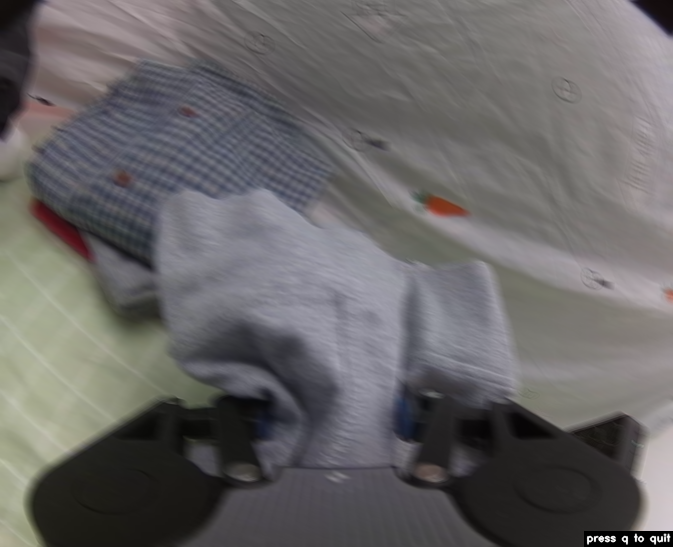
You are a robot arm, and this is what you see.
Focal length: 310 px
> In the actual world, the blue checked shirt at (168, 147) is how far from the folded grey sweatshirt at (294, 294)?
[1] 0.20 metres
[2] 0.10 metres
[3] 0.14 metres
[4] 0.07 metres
[1]
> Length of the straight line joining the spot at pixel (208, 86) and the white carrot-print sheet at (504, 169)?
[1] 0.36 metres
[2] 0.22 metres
[1]
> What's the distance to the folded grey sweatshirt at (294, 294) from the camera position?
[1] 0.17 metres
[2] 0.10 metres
[2]
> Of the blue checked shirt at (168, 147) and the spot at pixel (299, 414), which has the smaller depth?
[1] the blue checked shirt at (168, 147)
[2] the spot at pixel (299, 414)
[2]
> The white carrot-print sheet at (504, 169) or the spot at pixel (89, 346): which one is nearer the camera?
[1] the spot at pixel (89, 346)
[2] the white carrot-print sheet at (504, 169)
[1]
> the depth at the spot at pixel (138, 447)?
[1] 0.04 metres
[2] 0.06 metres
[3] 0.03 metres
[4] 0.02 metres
[2]
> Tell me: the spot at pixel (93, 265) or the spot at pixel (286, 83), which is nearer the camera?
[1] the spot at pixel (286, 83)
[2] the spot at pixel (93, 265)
[2]
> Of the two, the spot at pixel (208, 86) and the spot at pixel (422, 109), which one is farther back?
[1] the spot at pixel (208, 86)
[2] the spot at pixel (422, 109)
[2]
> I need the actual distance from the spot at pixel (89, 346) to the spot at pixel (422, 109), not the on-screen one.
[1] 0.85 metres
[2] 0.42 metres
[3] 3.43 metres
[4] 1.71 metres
[2]
